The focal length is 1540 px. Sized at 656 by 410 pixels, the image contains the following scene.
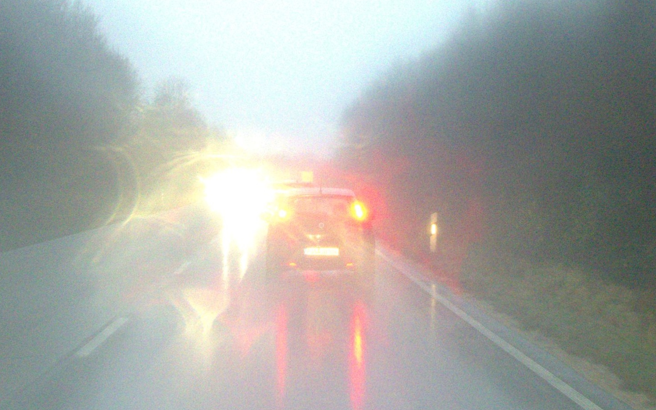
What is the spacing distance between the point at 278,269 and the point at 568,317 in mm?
6328

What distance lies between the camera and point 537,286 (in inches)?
839

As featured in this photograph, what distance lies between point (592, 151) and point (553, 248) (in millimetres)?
2682

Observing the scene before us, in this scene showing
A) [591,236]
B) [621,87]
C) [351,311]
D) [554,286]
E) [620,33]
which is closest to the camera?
[554,286]

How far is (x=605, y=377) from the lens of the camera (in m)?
12.6

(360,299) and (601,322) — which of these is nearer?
(601,322)

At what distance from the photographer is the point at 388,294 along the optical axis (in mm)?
22129

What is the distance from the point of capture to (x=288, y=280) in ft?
73.5

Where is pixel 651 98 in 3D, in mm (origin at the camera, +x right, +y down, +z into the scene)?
(6299, -2067, 30123)

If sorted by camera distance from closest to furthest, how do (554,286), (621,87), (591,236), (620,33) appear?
(554,286)
(621,87)
(591,236)
(620,33)

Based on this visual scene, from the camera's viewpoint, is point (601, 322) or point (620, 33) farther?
point (620, 33)

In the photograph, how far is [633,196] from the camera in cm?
3278

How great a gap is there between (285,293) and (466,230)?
9618 mm

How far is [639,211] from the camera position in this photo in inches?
1269

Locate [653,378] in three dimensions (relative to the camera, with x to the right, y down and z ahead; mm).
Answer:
(2531, 1340, 11995)

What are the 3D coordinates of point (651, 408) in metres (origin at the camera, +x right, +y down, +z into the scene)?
(2.30, 1.45, 11.02)

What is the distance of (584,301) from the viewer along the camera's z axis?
61.3ft

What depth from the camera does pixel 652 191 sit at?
30476 mm

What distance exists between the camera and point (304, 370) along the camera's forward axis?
22457mm

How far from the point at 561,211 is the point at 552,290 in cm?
1715

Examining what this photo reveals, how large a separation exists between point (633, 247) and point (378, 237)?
11.2 metres

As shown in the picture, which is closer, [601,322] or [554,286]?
[601,322]

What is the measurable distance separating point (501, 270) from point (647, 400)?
14021mm
